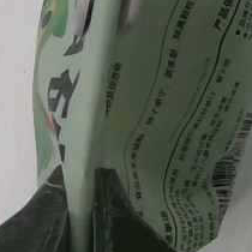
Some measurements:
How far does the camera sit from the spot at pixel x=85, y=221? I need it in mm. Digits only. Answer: 112
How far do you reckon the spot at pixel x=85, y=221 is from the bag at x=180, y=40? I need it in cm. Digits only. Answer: 10.0
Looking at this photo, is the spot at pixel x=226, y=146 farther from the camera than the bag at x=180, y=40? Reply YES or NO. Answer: YES
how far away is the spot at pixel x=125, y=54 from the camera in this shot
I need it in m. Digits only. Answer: 0.176
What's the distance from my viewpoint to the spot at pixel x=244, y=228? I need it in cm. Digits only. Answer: 29.7
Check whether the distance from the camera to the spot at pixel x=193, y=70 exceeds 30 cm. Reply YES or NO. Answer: NO
